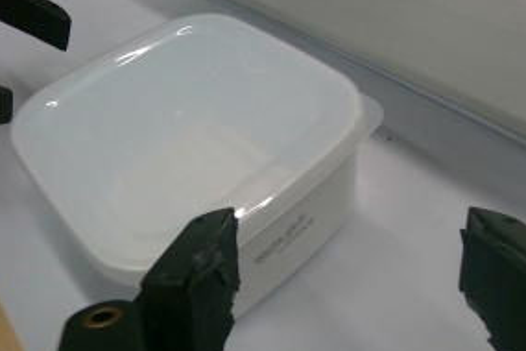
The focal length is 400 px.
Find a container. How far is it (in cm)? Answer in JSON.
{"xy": [203, 122], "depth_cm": 16.2}
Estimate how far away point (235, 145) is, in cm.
15.4
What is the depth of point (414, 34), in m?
0.253
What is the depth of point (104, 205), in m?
0.144
